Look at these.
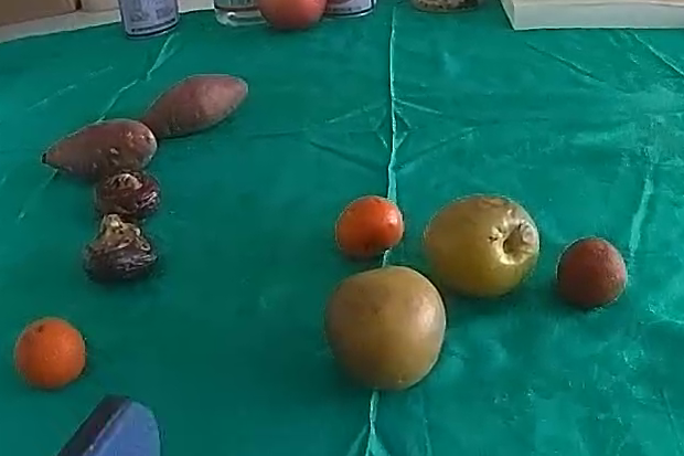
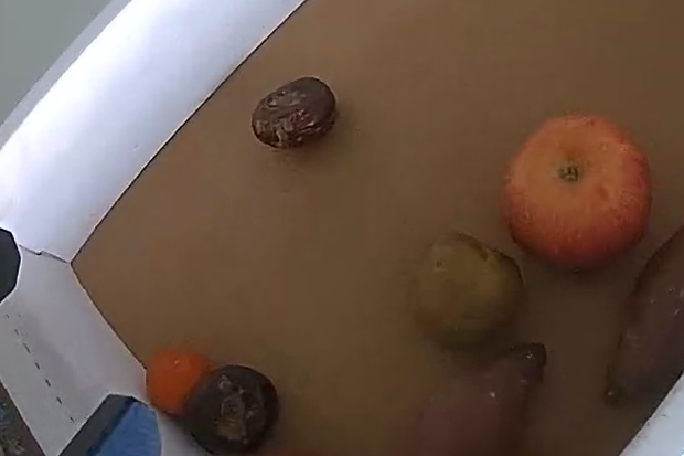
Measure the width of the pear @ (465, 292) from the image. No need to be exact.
roughly 49 mm

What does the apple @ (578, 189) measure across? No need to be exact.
The apple @ (578, 189): about 67 mm.

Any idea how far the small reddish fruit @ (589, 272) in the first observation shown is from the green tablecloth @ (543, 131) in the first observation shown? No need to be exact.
My estimate is 168 mm.

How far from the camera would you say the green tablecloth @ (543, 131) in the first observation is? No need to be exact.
Roughly 445 mm from the viewpoint.

